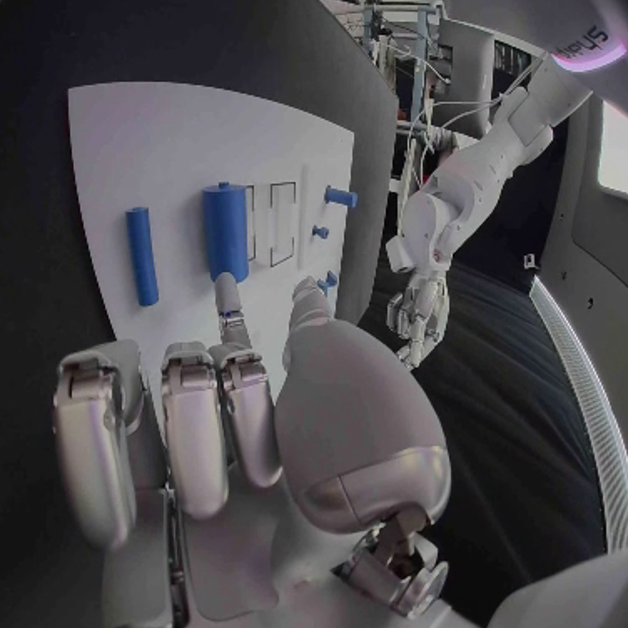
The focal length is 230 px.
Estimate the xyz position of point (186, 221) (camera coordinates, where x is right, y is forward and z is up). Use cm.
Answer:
(-9.1, 14.1, 5.5)

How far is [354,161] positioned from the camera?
0.377m

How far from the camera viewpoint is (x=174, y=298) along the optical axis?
0.149 metres

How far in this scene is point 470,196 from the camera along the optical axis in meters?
0.316

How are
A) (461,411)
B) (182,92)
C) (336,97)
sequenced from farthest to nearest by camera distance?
(461,411), (336,97), (182,92)

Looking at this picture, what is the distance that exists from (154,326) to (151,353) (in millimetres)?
18

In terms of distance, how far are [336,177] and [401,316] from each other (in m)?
0.229

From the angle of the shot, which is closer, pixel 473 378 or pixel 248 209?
pixel 248 209

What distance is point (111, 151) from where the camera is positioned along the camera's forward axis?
80mm

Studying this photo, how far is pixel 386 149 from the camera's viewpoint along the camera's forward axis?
21.29 inches

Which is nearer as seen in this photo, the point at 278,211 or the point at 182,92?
the point at 182,92

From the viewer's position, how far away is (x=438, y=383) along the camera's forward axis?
98.2cm

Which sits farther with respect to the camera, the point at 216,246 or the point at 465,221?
the point at 465,221

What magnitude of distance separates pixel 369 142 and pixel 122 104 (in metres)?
0.455

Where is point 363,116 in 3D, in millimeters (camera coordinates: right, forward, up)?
(100, 362, 299)

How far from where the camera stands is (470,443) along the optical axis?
0.758 metres

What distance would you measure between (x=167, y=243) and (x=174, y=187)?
1.23 inches

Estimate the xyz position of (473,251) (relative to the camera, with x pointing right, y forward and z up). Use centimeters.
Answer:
(184.0, 220.8, 57.4)

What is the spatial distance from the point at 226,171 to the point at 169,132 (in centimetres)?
5.5

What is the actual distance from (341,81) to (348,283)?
1.096ft

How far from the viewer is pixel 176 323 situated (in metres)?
0.157

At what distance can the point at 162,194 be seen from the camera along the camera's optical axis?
0.118 meters

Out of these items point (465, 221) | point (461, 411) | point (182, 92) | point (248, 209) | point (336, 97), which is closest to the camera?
point (182, 92)
